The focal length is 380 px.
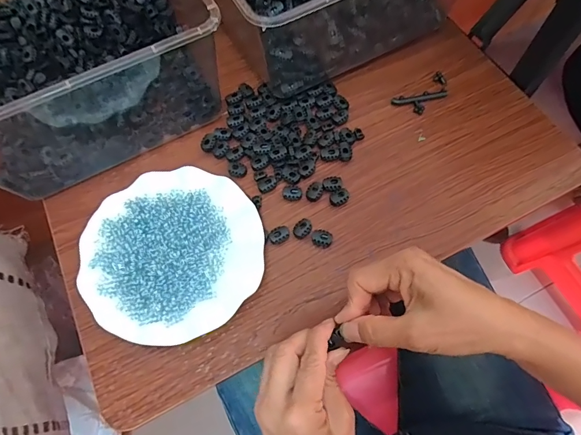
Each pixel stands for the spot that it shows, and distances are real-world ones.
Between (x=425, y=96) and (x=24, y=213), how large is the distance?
603 millimetres

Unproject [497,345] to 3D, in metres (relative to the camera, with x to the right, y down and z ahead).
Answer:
(0.142, 0.088, 0.260)

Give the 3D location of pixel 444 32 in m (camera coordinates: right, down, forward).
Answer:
(0.209, -0.252, 0.515)

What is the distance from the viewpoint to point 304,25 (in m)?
0.45

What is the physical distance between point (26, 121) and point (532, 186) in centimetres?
57.9

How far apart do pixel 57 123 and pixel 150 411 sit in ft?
1.11

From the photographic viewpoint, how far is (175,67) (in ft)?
1.59

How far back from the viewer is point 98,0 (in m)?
0.46

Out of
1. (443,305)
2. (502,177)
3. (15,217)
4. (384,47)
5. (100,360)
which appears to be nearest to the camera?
(443,305)

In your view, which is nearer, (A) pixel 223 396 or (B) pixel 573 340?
(B) pixel 573 340

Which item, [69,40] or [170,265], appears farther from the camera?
[69,40]

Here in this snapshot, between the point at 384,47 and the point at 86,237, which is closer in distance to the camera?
the point at 86,237

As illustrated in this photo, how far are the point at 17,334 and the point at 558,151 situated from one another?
0.69 meters

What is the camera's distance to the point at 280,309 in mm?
391

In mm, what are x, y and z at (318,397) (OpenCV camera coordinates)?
(20, 127, 267)

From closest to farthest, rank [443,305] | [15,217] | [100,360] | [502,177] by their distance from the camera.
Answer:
[443,305] → [100,360] → [502,177] → [15,217]

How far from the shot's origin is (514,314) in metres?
0.26

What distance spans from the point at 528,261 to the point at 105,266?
2.800ft

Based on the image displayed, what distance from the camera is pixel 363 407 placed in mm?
532

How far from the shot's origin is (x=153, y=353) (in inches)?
14.74

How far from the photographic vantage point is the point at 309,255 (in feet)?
1.34

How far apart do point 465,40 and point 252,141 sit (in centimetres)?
32.3

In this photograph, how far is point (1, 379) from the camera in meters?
0.42
